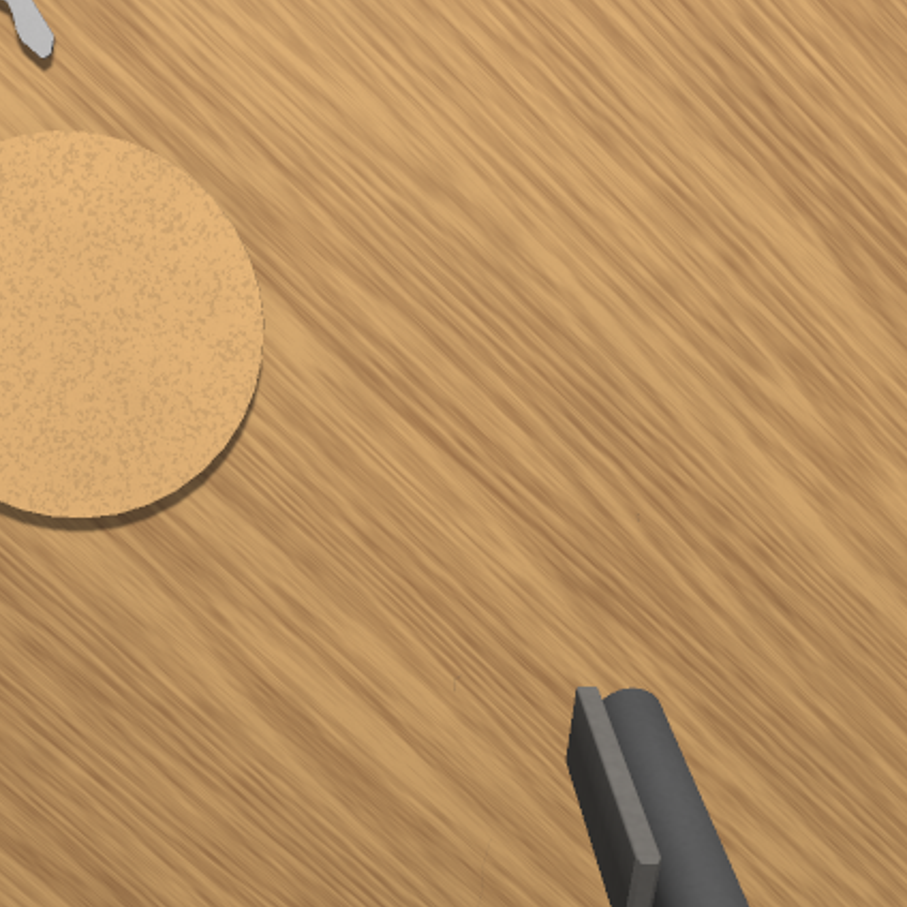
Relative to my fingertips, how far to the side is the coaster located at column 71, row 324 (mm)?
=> left 52
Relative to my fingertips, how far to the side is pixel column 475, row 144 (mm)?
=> right 53
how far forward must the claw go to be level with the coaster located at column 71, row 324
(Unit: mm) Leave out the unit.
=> 206
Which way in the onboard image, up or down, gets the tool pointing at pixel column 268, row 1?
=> up
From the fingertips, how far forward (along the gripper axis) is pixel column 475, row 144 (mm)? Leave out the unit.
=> 218
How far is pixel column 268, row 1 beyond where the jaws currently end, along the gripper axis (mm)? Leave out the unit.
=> 227
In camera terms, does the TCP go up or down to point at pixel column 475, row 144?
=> up
